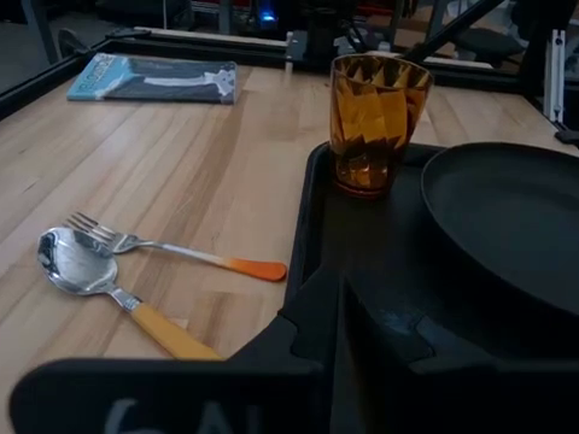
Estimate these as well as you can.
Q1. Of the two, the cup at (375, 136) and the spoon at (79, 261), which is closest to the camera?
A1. spoon

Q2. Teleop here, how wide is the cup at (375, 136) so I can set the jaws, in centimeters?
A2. 7.3

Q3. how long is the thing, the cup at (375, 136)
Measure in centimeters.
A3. 13.2

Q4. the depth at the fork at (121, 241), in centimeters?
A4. 30.0

